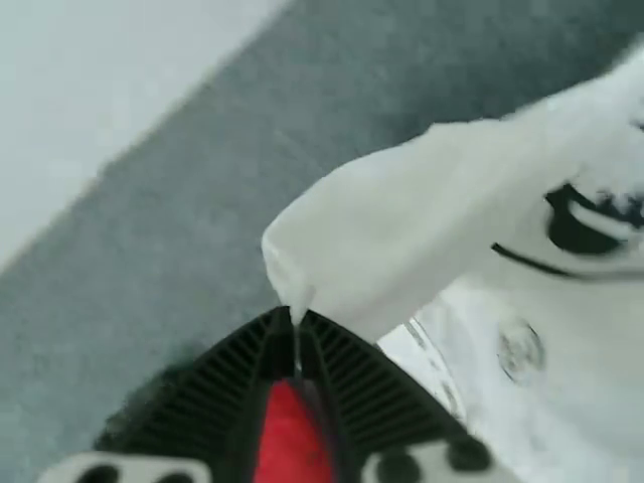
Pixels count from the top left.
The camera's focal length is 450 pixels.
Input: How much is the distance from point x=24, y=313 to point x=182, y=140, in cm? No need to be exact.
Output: 20 centimeters
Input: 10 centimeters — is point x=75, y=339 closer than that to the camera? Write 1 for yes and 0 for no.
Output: 0
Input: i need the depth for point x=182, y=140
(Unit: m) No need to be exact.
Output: 0.35 meters
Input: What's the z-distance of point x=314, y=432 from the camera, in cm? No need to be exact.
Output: 25 centimeters
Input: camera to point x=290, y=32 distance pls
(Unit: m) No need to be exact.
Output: 0.32 meters
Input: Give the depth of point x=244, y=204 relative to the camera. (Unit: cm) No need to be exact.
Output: 32 centimeters
